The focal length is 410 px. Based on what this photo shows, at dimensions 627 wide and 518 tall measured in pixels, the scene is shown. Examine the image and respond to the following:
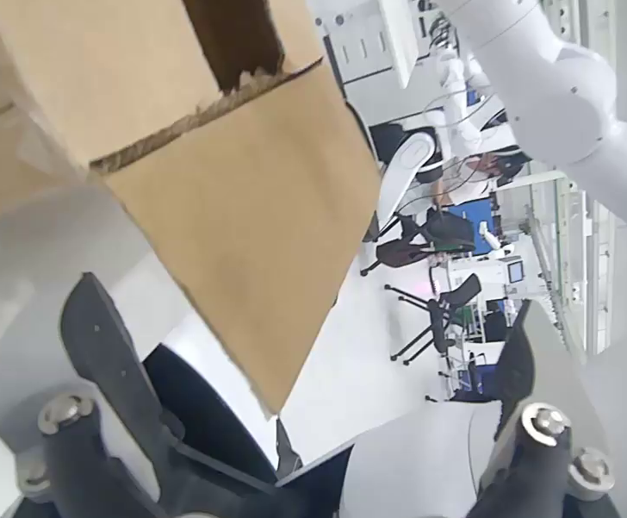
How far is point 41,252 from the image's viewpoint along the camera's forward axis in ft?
0.906

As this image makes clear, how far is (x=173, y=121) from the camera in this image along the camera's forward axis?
0.179 metres

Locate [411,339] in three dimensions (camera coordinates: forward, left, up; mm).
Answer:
(3768, -907, -744)

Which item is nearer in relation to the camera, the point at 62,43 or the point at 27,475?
the point at 27,475

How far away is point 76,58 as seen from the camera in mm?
137

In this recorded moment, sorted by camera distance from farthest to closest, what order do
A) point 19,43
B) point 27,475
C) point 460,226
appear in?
point 460,226 > point 19,43 > point 27,475

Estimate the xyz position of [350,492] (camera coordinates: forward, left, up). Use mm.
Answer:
(530, -49, -313)

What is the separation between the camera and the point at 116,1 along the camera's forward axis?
15.6 cm

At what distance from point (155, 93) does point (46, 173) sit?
2.20 inches

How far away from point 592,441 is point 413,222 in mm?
2663

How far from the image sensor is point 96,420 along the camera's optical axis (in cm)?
7.6

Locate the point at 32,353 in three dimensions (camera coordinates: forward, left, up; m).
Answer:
(0.081, 0.057, -0.019)

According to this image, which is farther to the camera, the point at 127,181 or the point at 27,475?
the point at 127,181

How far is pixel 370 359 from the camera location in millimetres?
2830

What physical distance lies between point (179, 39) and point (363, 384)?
2.650 meters

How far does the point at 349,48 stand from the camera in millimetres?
2895

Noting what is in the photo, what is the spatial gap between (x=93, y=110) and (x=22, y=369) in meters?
0.096

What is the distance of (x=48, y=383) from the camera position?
0.258ft

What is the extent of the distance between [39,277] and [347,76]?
3039 millimetres

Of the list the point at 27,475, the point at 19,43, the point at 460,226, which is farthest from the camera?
the point at 460,226

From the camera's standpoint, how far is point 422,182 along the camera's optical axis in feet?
6.905
